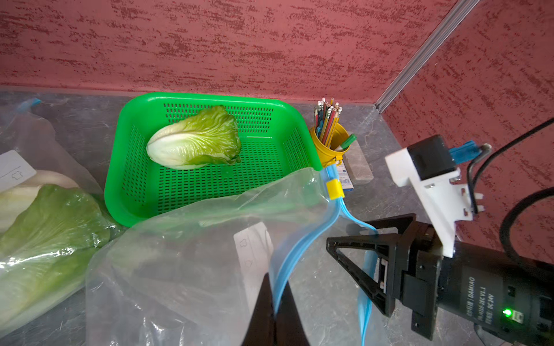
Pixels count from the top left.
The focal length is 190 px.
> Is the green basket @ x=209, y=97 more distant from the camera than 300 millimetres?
yes
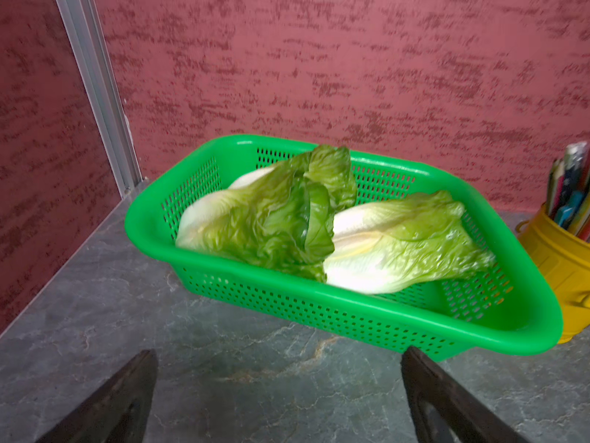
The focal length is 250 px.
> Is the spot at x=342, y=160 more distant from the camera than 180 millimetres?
yes
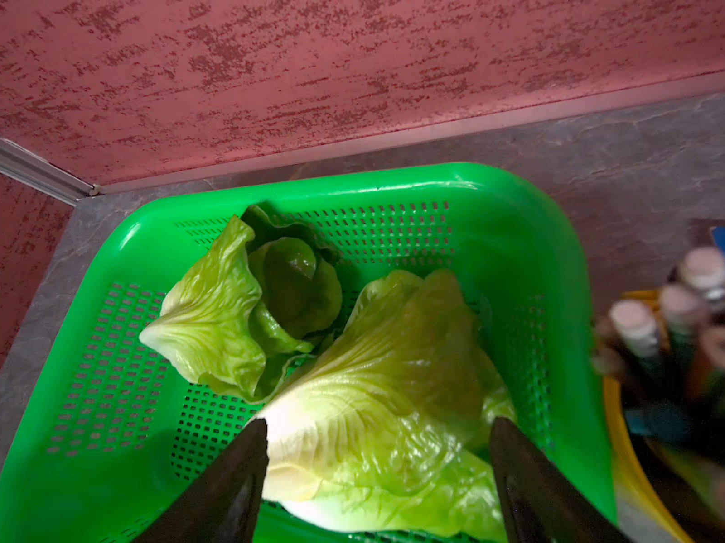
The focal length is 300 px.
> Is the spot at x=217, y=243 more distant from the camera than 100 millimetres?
yes
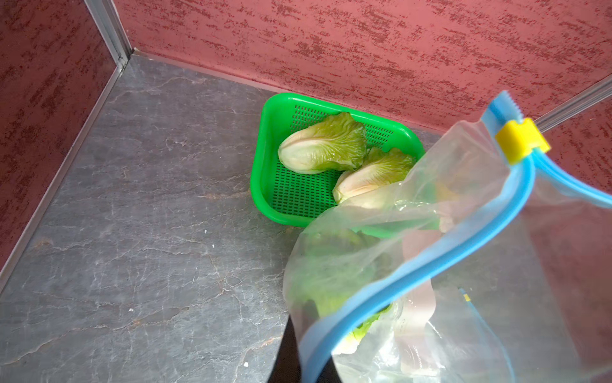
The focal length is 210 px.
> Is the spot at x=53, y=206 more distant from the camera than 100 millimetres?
yes
